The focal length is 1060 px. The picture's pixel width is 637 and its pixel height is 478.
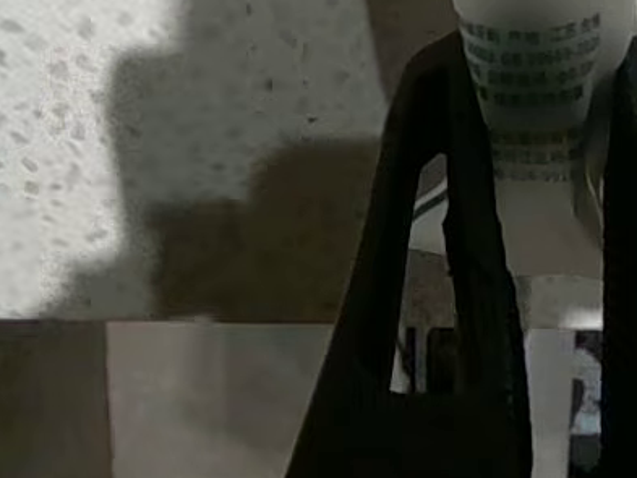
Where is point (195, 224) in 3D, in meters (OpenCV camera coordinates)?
(-0.024, -0.004, 0.223)

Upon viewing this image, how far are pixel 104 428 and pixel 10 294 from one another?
43.28 inches

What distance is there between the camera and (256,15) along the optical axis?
20.7 cm

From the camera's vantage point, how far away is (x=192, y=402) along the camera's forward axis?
1311 millimetres

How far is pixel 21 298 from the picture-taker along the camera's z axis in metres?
0.23

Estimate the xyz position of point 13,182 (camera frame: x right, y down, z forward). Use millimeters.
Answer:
(-61, -12, 223)

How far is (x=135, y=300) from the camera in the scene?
0.23m

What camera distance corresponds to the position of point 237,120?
21.4 cm

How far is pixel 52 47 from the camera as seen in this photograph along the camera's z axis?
0.698ft

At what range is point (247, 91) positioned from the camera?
21.2cm

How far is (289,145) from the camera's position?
0.706 ft

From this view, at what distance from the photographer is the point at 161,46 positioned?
0.21m

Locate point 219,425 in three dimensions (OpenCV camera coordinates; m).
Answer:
(-0.111, 0.219, 1.320)

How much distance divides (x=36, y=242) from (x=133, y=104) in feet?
0.12
